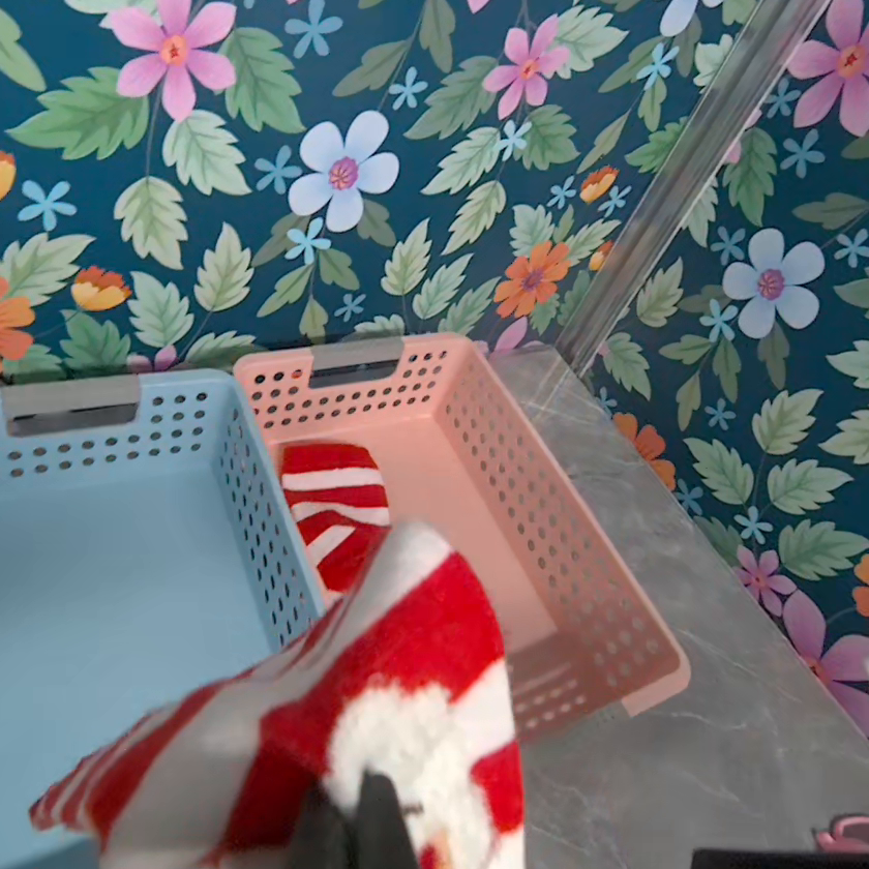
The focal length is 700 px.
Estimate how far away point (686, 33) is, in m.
0.55
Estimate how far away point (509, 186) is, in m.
0.59
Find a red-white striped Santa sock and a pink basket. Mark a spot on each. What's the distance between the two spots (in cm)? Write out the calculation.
Red-white striped Santa sock: pixel (380, 691), depth ≈ 9.0 cm
Pink basket: pixel (414, 398), depth ≈ 60.1 cm
Difference in the image plane ≈ 6.3 cm
Depth difference = 60.1 − 9.0 = 51.1 cm
Total distance = √(difference in the image plane² + depth difference²) = √(6.3² + 51.1²) = 51.5 cm
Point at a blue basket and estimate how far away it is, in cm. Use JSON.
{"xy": [90, 571], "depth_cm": 44.1}
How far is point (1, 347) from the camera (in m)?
0.48
